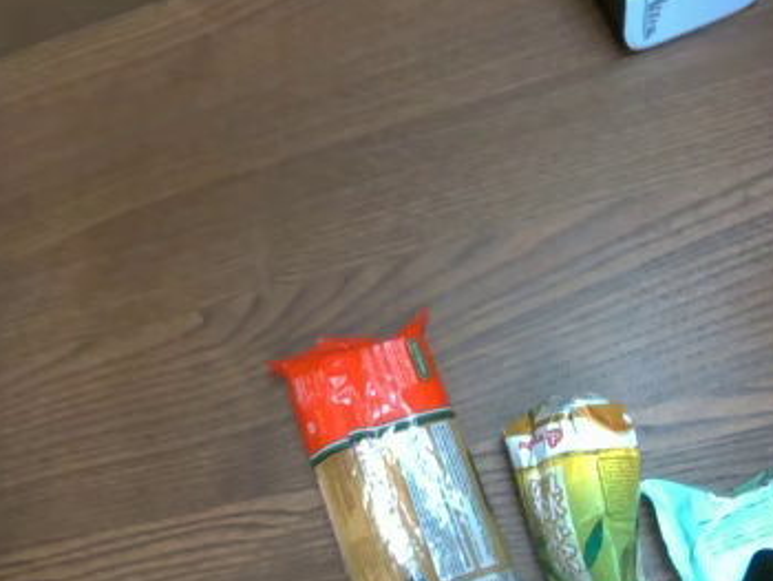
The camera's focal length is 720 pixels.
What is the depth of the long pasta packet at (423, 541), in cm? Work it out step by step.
True size ~ 7.7 cm
Opposite edges: (347, 569), (491, 518)
Size in the image = sqrt((491 - 347)**2 + (569 - 518)**2) = 153 px
Depth = focal length * true size / size in the image = 720 * 7.7 / 153 = 36.2 cm
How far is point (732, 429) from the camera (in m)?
0.368
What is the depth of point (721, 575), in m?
0.327
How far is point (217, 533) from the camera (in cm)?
41.5
